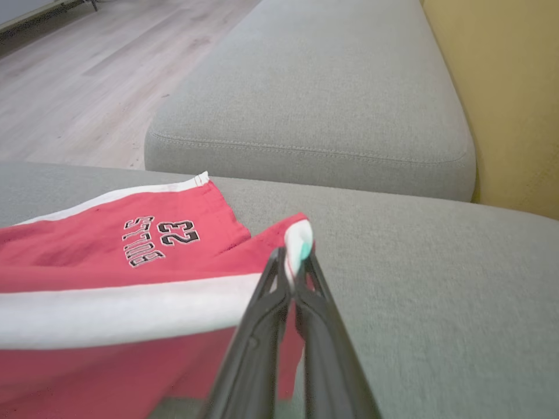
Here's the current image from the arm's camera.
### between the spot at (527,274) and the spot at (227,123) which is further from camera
the spot at (227,123)

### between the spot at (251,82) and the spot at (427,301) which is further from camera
the spot at (251,82)

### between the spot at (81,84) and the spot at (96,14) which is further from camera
the spot at (96,14)

